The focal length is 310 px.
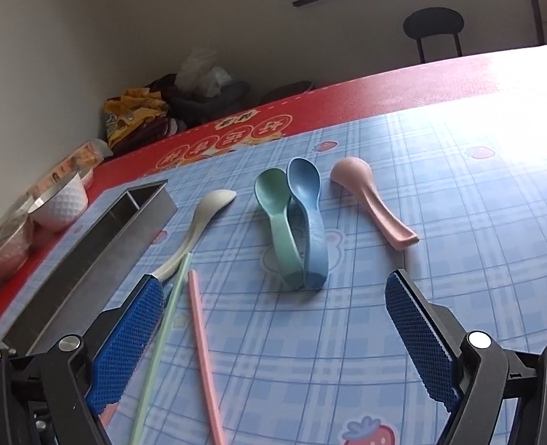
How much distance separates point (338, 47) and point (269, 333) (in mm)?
1209

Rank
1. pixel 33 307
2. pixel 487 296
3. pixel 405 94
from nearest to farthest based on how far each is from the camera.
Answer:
pixel 487 296 < pixel 33 307 < pixel 405 94

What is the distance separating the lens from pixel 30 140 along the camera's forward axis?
0.763 meters

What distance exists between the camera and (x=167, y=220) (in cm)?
36.3

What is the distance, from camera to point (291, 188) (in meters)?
0.268

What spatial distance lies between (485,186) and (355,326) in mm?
151

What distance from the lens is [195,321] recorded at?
212 millimetres

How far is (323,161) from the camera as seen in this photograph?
1.085 ft

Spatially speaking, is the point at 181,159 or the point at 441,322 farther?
the point at 181,159

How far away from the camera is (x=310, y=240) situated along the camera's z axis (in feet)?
0.695

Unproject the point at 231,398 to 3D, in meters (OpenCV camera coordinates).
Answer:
(-0.024, 0.103, 0.160)

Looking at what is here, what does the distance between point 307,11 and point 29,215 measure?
116.9 centimetres

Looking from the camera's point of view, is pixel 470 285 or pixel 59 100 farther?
pixel 59 100

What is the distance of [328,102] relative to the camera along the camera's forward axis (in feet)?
1.569

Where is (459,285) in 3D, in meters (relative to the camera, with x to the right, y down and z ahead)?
(0.109, 0.039, 0.157)

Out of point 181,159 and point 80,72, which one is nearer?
point 181,159

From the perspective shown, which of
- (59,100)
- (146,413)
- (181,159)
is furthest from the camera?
(59,100)

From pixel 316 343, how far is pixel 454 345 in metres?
0.111

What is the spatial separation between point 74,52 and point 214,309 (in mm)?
1240

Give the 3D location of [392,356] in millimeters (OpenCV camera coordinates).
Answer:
(62, 72, 144)

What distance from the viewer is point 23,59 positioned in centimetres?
70.1

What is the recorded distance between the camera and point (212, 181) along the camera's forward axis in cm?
40.5

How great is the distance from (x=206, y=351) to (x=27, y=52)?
118.2 centimetres
